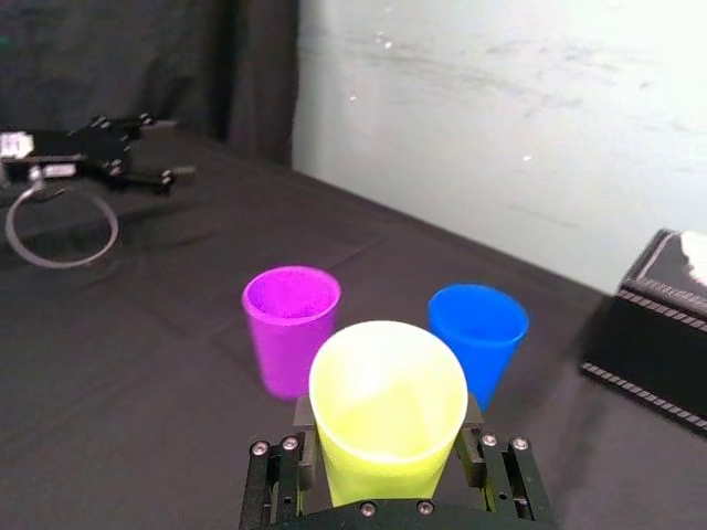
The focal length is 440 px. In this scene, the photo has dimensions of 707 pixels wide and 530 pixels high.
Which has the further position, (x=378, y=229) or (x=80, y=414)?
(x=378, y=229)

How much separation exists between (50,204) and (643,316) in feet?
2.172

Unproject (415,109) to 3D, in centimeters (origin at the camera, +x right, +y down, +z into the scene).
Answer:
(11.1, -31.2, 83.3)

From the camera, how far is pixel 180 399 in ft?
1.026

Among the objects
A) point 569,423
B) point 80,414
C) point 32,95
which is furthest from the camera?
point 32,95

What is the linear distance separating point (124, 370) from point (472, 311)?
26.8 centimetres

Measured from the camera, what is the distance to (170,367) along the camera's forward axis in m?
0.338

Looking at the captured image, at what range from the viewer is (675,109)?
22.42 inches

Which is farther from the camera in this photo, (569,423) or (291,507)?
(569,423)

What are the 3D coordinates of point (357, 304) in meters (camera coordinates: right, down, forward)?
(0.000, 0.031, 0.424)

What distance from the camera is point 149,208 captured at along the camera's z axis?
569 millimetres

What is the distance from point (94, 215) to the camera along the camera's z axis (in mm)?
542

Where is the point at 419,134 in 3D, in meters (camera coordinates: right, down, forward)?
(0.120, -0.269, 0.848)

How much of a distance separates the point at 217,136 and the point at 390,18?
16.59 inches

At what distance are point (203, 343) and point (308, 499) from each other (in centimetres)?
16.3

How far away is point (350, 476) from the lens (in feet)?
0.489

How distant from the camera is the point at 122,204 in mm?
572

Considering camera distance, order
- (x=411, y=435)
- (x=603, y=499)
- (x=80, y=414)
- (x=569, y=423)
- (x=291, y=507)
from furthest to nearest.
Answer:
(x=569, y=423)
(x=80, y=414)
(x=603, y=499)
(x=411, y=435)
(x=291, y=507)

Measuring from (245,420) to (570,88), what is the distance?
2.116 feet

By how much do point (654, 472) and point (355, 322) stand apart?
9.66 inches

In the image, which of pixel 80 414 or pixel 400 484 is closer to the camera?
pixel 400 484

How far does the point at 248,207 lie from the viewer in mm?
592

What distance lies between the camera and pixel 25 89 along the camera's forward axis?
28.21 inches
